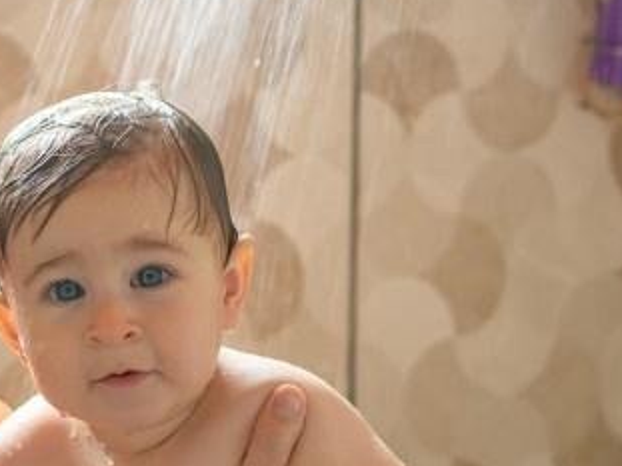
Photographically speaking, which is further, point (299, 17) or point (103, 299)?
point (299, 17)

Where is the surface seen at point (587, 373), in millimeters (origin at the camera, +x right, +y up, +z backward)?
(281, -143, -1829)

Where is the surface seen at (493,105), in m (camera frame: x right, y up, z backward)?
(0.18, 0.13, -1.75)

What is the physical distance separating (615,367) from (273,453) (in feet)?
2.62

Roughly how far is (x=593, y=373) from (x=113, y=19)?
61 centimetres

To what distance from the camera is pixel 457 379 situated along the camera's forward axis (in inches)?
71.1

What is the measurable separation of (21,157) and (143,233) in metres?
0.09

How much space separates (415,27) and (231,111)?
0.65ft

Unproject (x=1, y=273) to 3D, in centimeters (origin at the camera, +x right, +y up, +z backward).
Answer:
(-19, -2, -109)

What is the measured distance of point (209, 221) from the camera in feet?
3.56

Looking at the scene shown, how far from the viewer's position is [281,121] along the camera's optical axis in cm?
171

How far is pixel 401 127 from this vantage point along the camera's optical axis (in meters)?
1.74

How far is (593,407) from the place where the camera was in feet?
6.03

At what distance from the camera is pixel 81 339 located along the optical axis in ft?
3.45

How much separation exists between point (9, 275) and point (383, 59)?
719mm

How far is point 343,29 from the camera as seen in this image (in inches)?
67.3

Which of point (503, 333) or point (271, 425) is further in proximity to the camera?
point (503, 333)

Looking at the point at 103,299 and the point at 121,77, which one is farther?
the point at 121,77

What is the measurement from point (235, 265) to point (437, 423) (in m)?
0.73

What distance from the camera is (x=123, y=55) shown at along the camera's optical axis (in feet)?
5.49

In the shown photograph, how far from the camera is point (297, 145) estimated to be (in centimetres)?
172
